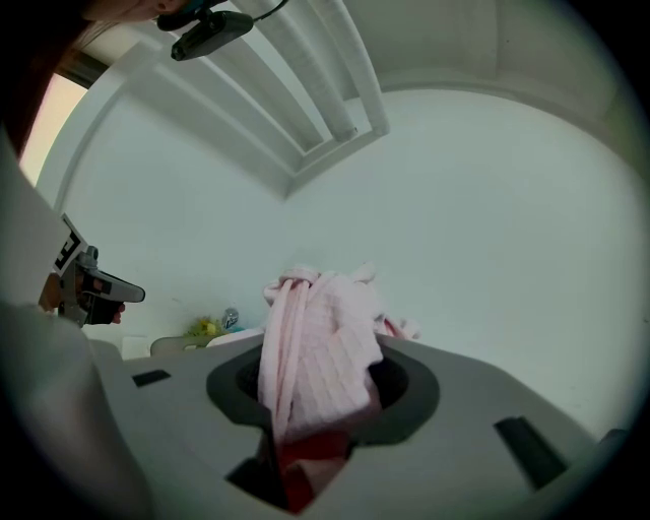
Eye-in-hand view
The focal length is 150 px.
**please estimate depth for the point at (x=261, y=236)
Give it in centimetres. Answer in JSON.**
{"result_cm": 77.0}

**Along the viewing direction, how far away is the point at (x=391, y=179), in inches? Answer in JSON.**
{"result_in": 22.0}

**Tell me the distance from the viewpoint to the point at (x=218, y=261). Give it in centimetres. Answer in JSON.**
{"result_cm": 60.9}

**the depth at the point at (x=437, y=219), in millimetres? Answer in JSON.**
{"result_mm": 452}

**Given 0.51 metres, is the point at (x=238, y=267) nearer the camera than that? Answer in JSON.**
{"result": false}

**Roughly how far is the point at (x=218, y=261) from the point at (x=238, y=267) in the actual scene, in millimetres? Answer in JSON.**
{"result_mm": 102}

